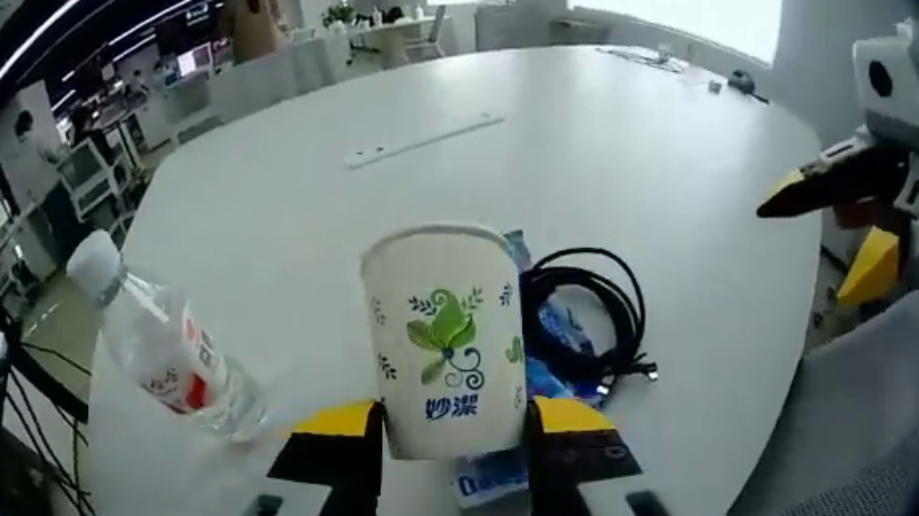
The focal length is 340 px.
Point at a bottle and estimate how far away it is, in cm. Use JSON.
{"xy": [200, 394], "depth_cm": 14.3}
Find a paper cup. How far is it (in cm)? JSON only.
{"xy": [442, 285], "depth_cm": 10.6}
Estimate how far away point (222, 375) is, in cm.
16.2
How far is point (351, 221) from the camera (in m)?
0.38
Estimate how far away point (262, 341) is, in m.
0.26
